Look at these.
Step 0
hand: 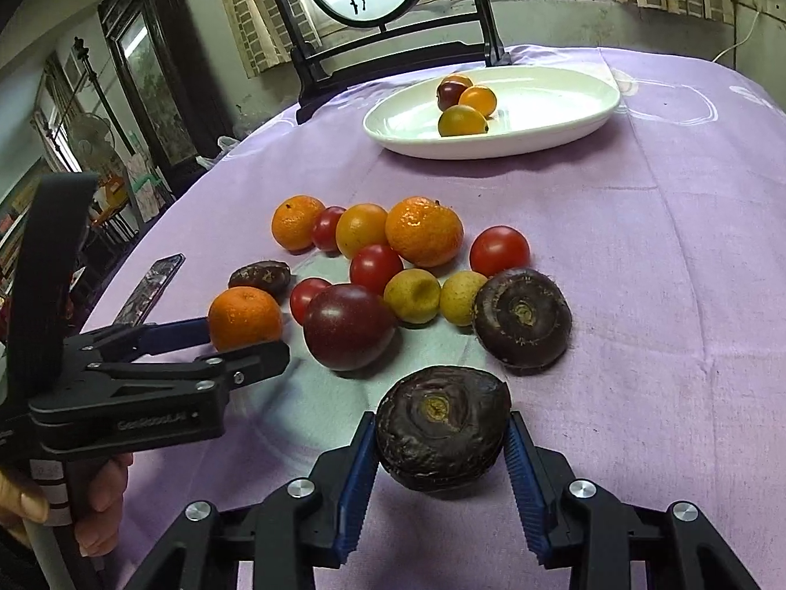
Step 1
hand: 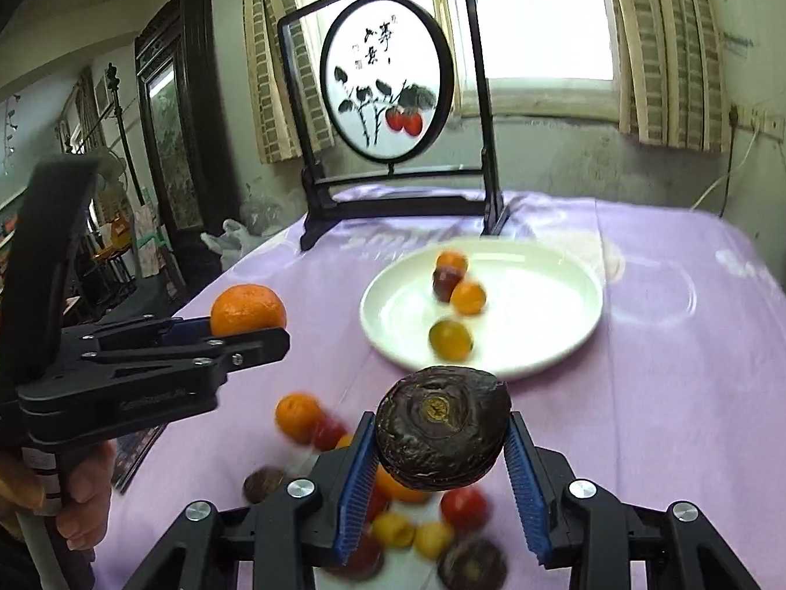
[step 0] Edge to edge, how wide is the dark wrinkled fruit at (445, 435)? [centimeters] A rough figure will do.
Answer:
approximately 4 centimetres
